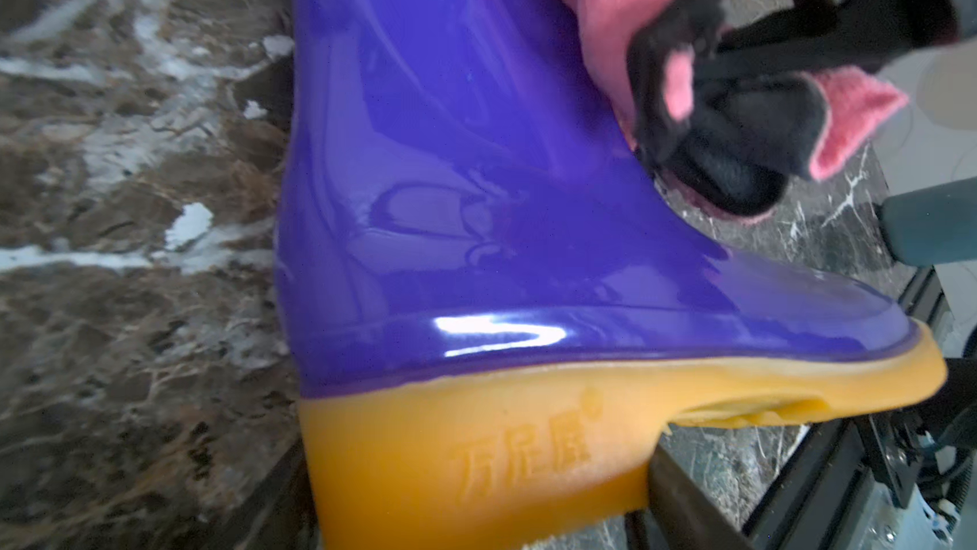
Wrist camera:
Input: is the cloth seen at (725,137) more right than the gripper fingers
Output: yep
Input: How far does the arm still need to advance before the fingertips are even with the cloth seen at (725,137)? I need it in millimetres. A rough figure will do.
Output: 83
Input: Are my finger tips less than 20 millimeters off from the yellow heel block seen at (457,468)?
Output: nope
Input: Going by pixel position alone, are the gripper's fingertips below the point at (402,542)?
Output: nope
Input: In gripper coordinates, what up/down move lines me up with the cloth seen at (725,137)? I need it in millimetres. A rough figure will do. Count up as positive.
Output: 53
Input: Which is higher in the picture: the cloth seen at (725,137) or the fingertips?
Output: the cloth seen at (725,137)
